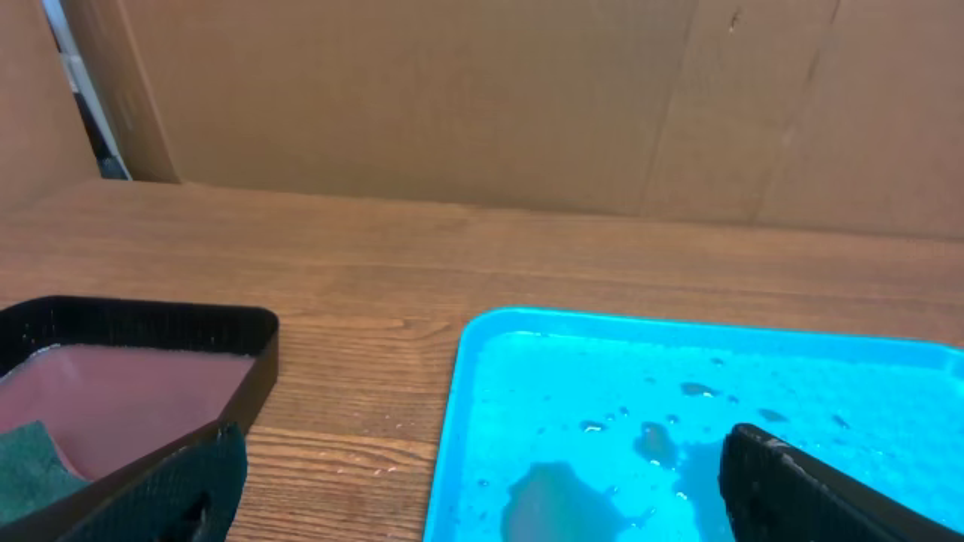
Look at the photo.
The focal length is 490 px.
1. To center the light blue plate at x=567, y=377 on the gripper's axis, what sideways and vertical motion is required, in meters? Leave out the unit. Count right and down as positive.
[+0.059, +0.147]
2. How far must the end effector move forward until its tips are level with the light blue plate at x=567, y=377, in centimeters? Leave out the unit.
20.9
